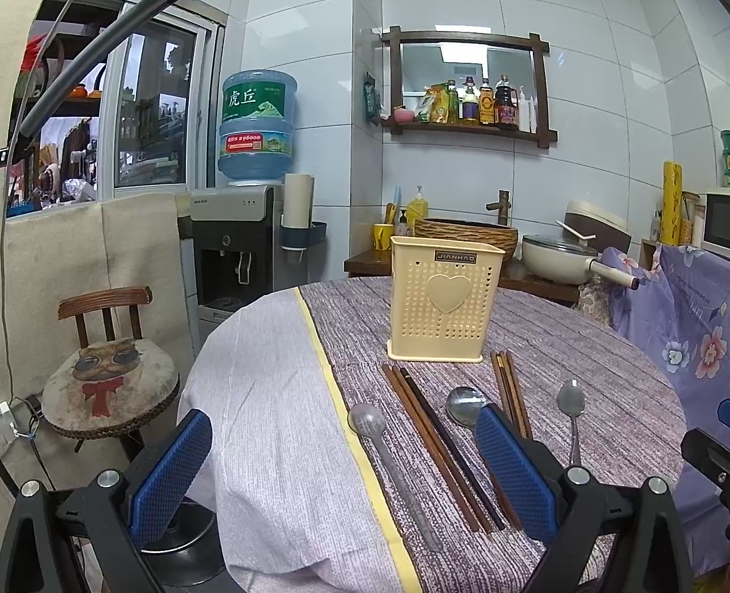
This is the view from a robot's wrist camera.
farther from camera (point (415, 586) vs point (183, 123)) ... point (183, 123)
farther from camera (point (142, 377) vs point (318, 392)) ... point (142, 377)
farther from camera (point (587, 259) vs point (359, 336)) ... point (587, 259)
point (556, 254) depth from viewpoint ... 87.0 cm
